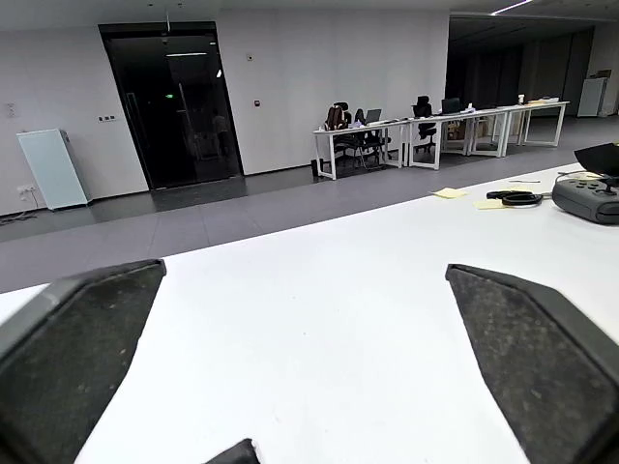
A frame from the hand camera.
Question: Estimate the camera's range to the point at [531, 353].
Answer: Looks like 6.2 cm.

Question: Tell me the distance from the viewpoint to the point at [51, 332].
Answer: Approximately 5.6 cm.

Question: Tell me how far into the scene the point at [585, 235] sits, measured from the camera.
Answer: Close to 31.1 cm.

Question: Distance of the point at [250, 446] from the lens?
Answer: The point at [250, 446] sits about 14.7 cm away.

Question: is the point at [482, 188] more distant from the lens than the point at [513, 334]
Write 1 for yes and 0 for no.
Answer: 1

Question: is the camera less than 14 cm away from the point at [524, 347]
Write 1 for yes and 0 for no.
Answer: 1

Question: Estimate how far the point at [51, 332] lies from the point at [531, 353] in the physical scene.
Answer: That's roughly 9.7 cm.

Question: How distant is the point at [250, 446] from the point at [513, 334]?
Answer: Close to 13.5 cm.

